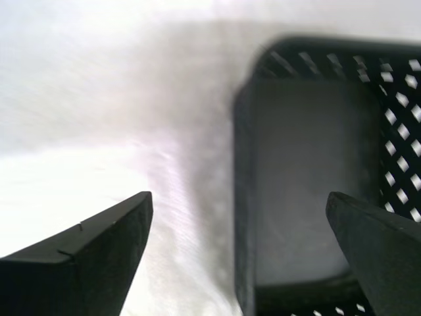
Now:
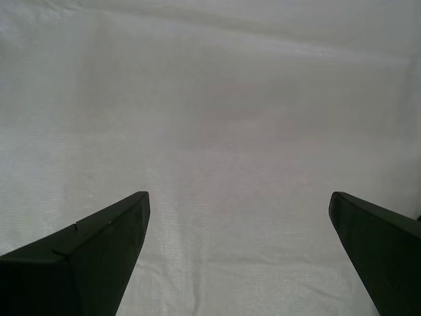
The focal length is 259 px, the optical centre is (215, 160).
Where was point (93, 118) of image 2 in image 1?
out of view
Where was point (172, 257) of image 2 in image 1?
out of view
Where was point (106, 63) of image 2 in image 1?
out of view
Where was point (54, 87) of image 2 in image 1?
out of view
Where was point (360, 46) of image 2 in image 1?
out of view
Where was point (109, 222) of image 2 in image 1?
on the gripper
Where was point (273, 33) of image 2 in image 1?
out of view
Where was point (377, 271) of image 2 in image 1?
on the gripper
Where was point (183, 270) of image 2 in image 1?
out of view
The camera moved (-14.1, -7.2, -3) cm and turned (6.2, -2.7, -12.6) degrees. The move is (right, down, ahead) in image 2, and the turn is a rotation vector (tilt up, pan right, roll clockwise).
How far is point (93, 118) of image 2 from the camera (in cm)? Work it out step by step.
Same point in image 1: out of view, so can't triangulate
Depth by eye ≈ 20.0 cm
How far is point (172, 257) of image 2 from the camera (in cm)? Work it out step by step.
Same point in image 1: out of view, so can't triangulate
Depth by eye ≈ 20.0 cm
